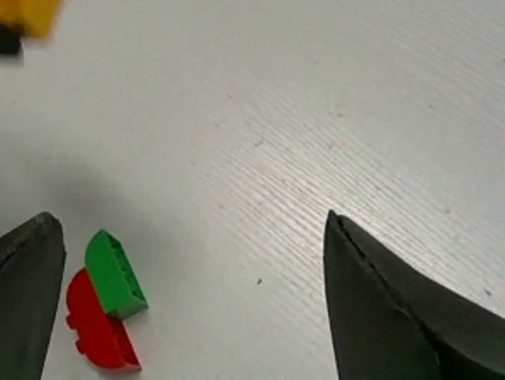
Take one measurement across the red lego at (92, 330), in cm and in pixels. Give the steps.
Real size: about 2.4 cm
Edges: (76, 342), (112, 318)
Size in pixels = sqrt((112 - 76)^2 + (342 - 318)^2) = 43 px
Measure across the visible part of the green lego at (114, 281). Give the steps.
Real size: about 5.3 cm
Edges: (94, 235), (130, 316)
Size in pixels = sqrt((130 - 94)^2 + (316 - 235)^2) = 89 px
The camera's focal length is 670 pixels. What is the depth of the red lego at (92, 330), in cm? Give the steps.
Distance from the camera = focal length * real size / size in pixels = 670 * 2.4 / 43 = 37.4 cm
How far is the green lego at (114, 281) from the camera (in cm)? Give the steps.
Distance from the camera = focal length * real size / size in pixels = 670 * 5.3 / 89 = 39.9 cm
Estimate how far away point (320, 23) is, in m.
0.463
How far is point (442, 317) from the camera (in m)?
0.089
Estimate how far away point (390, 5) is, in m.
0.458
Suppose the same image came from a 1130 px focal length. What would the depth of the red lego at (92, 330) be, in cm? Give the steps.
Distance from the camera = focal length * real size / size in pixels = 1130 * 2.4 / 43 = 63.1 cm
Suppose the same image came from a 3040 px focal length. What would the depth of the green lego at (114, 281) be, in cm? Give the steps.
Distance from the camera = focal length * real size / size in pixels = 3040 * 5.3 / 89 = 181.0 cm
